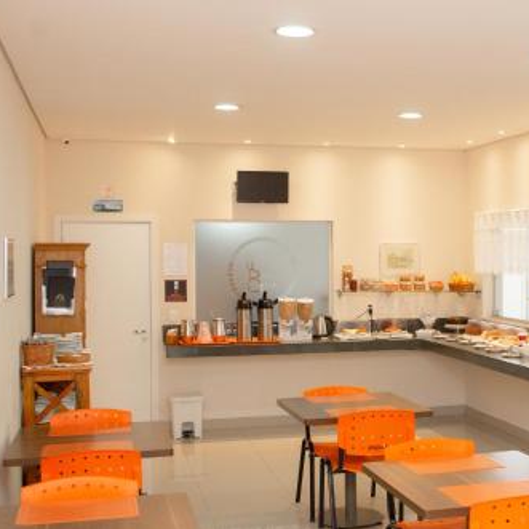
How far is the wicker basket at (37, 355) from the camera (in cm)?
572.3
